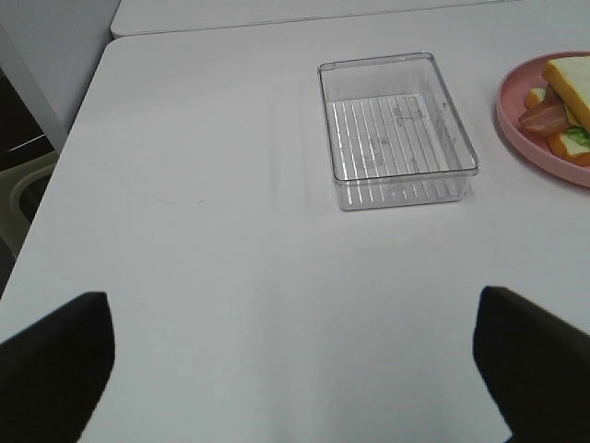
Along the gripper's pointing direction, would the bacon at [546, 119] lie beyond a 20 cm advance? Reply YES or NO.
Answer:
YES
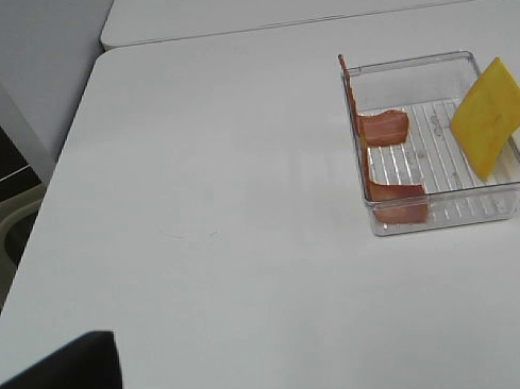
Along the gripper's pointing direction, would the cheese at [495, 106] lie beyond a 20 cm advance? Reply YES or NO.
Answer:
YES
